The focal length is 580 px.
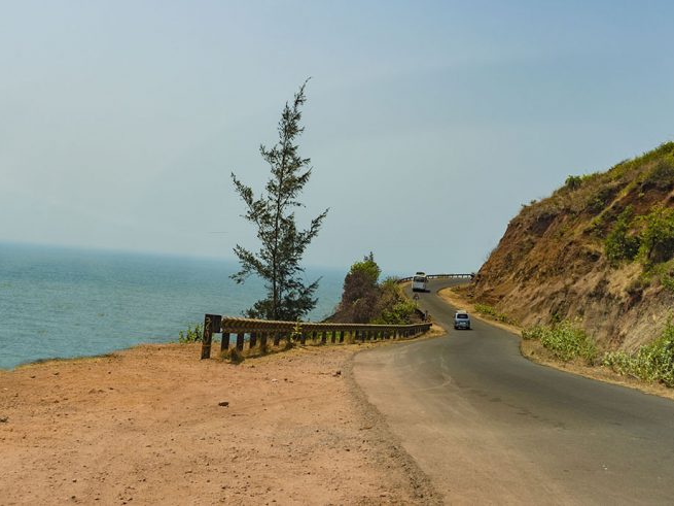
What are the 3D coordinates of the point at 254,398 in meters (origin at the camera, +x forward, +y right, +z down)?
(10.55, -1.52, 2.66)

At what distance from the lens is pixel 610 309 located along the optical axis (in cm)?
3427

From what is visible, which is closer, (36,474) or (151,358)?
(36,474)

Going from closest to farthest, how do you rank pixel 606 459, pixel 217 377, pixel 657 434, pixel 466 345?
pixel 606 459
pixel 657 434
pixel 217 377
pixel 466 345

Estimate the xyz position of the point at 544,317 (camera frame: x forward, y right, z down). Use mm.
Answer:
(46716, 16440, 5160)

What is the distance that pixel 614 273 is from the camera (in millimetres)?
36070

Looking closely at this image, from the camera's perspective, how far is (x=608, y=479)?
241 inches

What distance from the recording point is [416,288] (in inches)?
2952

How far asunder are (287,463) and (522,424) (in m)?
4.22

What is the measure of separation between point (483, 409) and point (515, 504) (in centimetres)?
507

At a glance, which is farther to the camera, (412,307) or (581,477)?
(412,307)

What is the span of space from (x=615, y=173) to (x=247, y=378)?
49.2 meters

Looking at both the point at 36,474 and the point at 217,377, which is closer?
the point at 36,474

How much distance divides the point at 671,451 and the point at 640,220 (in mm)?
33888

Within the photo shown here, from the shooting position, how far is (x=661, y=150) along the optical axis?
47372 mm

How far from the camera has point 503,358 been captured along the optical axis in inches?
885

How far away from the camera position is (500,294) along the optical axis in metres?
60.2

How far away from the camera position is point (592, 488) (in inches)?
229

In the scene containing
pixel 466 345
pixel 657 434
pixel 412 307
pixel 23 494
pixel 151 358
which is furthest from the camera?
pixel 412 307

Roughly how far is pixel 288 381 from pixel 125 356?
5.32 m

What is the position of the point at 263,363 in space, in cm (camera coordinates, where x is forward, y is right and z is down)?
(1588, -203, 304)

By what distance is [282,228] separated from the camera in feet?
109

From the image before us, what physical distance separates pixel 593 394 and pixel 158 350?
11.4 metres
